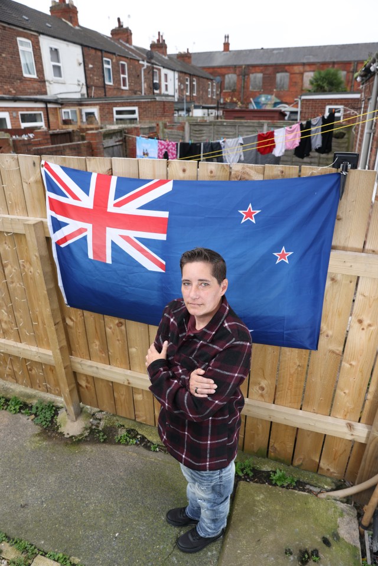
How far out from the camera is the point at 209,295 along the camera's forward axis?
5.58ft

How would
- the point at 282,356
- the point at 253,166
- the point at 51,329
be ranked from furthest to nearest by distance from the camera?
1. the point at 51,329
2. the point at 282,356
3. the point at 253,166

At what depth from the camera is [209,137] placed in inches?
649

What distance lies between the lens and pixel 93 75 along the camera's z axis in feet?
80.2

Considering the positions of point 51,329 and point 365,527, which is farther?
point 51,329

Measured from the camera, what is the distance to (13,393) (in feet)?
13.1

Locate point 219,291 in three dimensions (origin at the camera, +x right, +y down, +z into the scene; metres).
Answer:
(0.15, 0.04, 1.74)

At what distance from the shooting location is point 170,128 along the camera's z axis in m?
16.8

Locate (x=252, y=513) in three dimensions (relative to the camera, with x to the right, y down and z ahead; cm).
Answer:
(48, 174, 265)

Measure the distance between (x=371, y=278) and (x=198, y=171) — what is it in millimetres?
1318

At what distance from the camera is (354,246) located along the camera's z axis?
2.20 meters

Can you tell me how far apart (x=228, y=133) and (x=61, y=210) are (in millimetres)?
15167

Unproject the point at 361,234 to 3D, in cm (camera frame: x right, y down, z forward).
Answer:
(106, -30, 215)

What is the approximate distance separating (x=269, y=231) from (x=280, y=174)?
36 centimetres

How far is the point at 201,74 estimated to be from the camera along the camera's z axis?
42031mm

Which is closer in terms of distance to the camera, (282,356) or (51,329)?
(282,356)

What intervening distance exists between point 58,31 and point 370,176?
26450 mm

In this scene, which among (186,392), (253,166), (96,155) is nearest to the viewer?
(186,392)

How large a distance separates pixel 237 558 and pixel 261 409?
0.99 m

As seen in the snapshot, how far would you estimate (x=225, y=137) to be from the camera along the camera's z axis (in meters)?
16.4

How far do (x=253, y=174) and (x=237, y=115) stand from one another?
24.8 metres

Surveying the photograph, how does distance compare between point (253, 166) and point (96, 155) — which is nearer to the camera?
point (253, 166)

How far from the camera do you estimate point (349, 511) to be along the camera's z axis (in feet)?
8.68
